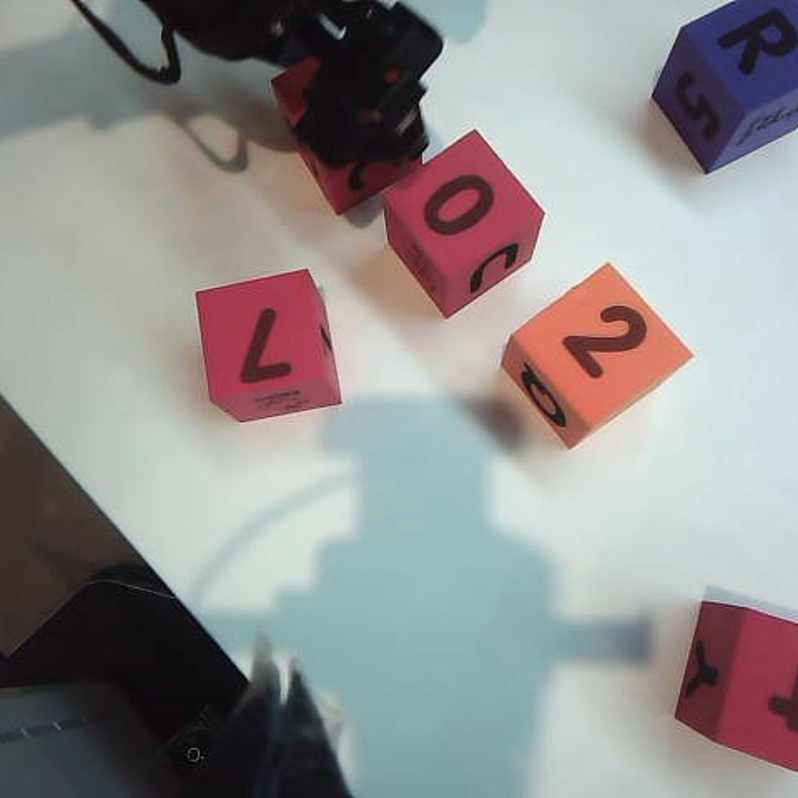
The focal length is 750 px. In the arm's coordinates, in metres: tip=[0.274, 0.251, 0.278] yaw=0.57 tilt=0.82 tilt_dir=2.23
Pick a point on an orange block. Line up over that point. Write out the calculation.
Orange block: pixel (596, 349)
Spot straight below the gripper: (391, 630)
Offset right in the picture ≈ 0.084 m
Offset up in the picture ≈ 0.111 m
Picture right, in the arm's axes = (cos(yaw), sin(yaw)) = (cos(0.57), sin(0.57)) = (0.842, 0.540)
Picture up, in the arm's axes = (-sin(yaw), cos(yaw)) = (-0.540, 0.842)
Move = offset right · picture right + offset up · picture up = 0.084 · (0.842, 0.540) + 0.111 · (-0.540, 0.842) = (0.011, 0.139) m
Target = tip + move = (0.274, 0.251) + (0.011, 0.139) = (0.285, 0.390) m
Distance to move = √(0.011² + 0.139²) = 0.139 m
Lined up already (within 0.02 m)? 0.139 ≥ 0.02, so no
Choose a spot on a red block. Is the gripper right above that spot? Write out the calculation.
Red block: pixel (266, 339)
Spot straight below the gripper: (391, 630)
Offset right in the picture ≈ -0.051 m
Offset up in the picture ≈ 0.117 m
Picture right, in the arm's axes = (cos(yaw), sin(yaw)) = (cos(0.57), sin(0.57)) = (0.842, 0.540)
Picture up, in the arm's axes = (-sin(yaw), cos(yaw)) = (-0.540, 0.842)
Move = offset right · picture right + offset up · picture up = -0.051 · (0.842, 0.540) + 0.117 · (-0.540, 0.842) = (-0.106, 0.071) m
Target = tip + move = (0.274, 0.251) + (-0.106, 0.071) = (0.168, 0.322) m
Distance to move = √((-0.106)² + 0.071²) = 0.128 m
Lined up (within 0.02 m)? 0.128 ≥ 0.02, so no
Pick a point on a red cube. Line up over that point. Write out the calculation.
Red cube: pixel (463, 216)
Spot straight below the gripper: (391, 630)
Offset right in the picture ≈ 0.032 m
Offset up in the picture ≈ 0.171 m
Picture right, in the arm's axes = (cos(yaw), sin(yaw)) = (cos(0.57), sin(0.57)) = (0.842, 0.540)
Picture up, in the arm's axes = (-sin(yaw), cos(yaw)) = (-0.540, 0.842)
Move = offset right · picture right + offset up · picture up = 0.032 · (0.842, 0.540) + 0.171 · (-0.540, 0.842) = (-0.065, 0.161) m
Target = tip + move = (0.274, 0.251) + (-0.065, 0.161) = (0.209, 0.412) m
Distance to move = √((-0.065)² + 0.161²) = 0.174 m
Lined up already (within 0.02 m)? 0.174 ≥ 0.02, so no
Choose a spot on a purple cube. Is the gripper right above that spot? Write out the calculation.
Purple cube: pixel (750, 67)
Spot straight below the gripper: (391, 630)
Offset right in the picture ≈ 0.154 m
Offset up in the picture ≈ 0.234 m
Picture right, in the arm's axes = (cos(yaw), sin(yaw)) = (cos(0.57), sin(0.57)) = (0.842, 0.540)
Picture up, in the arm's axes = (-sin(yaw), cos(yaw)) = (-0.540, 0.842)
Move = offset right · picture right + offset up · picture up = 0.154 · (0.842, 0.540) + 0.234 · (-0.540, 0.842) = (0.003, 0.280) m
Target = tip + move = (0.274, 0.251) + (0.003, 0.280) = (0.277, 0.531) m
Distance to move = √(0.003² + 0.280²) = 0.280 m
Lined up (within 0.02 m)? 0.280 ≥ 0.02, so no
